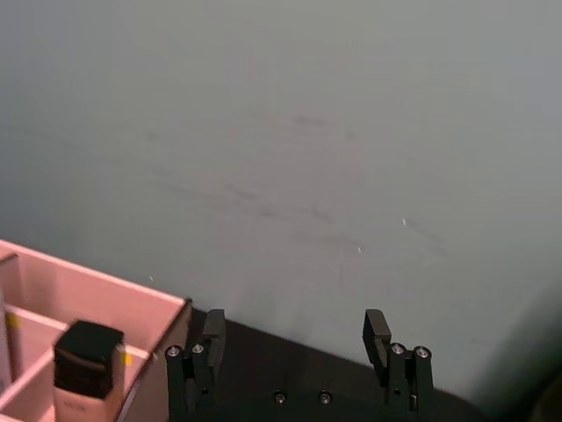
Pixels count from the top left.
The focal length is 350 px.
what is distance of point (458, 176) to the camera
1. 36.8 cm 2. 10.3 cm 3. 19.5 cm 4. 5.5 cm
1. 36.8 cm

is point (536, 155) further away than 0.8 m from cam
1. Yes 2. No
2. No

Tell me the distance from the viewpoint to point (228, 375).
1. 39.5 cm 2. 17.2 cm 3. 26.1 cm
1. 39.5 cm

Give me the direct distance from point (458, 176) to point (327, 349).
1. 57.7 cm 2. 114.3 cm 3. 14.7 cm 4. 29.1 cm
4. 29.1 cm

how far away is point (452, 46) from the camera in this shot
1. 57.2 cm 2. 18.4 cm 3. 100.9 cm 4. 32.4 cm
4. 32.4 cm

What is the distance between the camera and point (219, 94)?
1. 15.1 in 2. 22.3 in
1. 15.1 in

